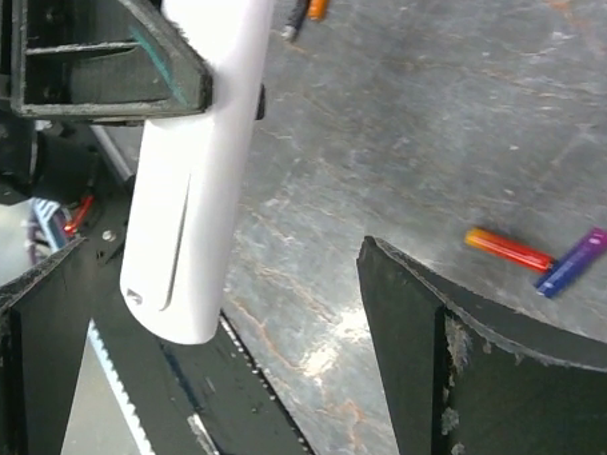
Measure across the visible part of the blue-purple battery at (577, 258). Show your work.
True size ≈ 4.3 cm
Opposite edges: (542, 292), (606, 232)
Size in pixels = √((606 - 542)² + (292 - 232)²) = 88 px
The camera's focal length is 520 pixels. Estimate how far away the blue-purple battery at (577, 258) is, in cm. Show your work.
Depth = focal length · true size / size in pixels = 520 · 4.3 / 88 = 25.4 cm
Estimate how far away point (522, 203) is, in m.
0.290
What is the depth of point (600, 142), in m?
0.274
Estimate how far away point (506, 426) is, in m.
0.072
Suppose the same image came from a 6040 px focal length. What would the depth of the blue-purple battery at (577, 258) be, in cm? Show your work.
Depth = focal length · true size / size in pixels = 6040 · 4.3 / 88 = 295.1 cm
